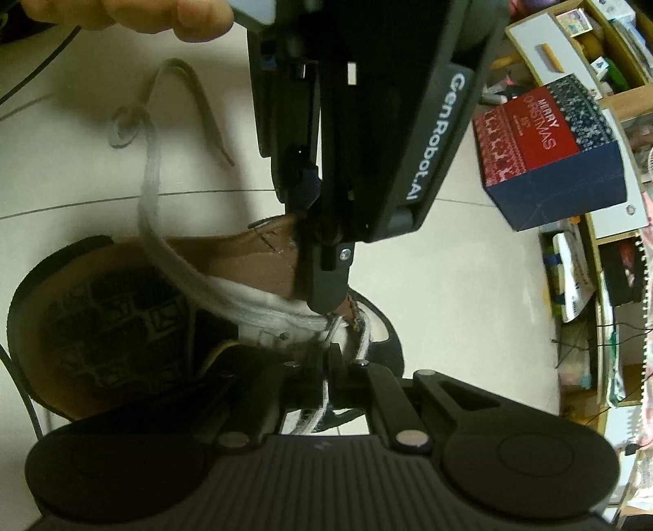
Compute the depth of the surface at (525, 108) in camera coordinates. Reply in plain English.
Roughly 17.1 in from the viewpoint.
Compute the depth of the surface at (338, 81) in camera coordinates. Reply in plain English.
Roughly 2.7 in from the viewpoint.
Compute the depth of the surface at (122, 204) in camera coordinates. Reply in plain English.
Roughly 6.2 in from the viewpoint.
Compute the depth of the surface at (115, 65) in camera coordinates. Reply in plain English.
Roughly 6.0 in from the viewpoint.
